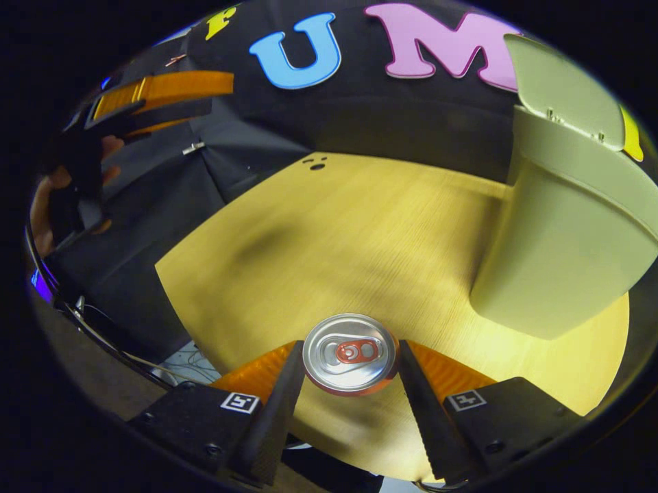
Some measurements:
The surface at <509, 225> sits 15.2 cm from the camera.
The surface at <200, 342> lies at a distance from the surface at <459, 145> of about 73.6 cm.
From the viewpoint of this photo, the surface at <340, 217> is 45.6 cm away.
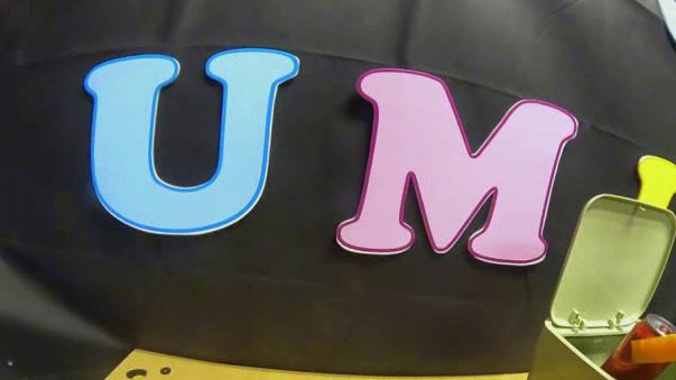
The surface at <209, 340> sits 54.9 cm from the camera.
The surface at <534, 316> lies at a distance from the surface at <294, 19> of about 68.8 cm.
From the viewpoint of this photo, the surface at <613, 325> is 35.8 cm away.
